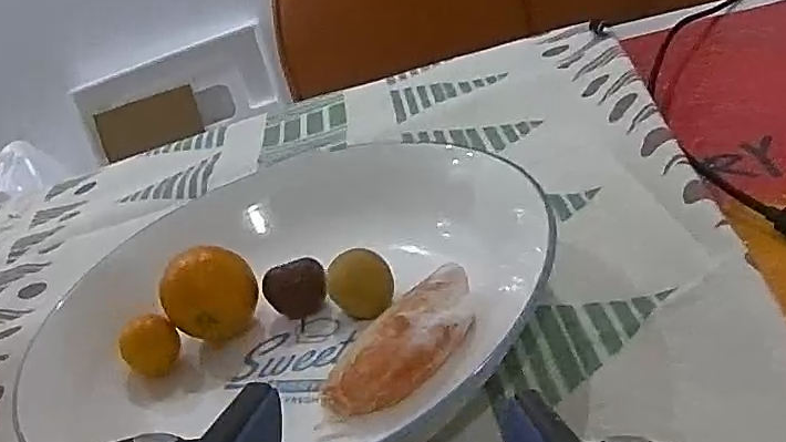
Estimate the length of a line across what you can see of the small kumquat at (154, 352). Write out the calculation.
Physical size ≈ 2.6 cm
Edge pixels: (128, 322), (172, 372)
Size in pixels = √((172 − 128)² + (372 − 322)²) = 67 px
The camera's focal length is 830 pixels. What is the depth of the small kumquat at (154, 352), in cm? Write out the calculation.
Distance = focal length × physical size ÷ size in pixels = 830 × 2.6 ÷ 67 = 32.2 cm
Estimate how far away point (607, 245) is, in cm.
30.7
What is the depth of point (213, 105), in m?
1.773
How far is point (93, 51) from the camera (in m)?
1.738
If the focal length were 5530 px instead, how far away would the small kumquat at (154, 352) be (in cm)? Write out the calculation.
Distance = focal length × physical size ÷ size in pixels = 5530 × 2.6 ÷ 67 = 214.6 cm
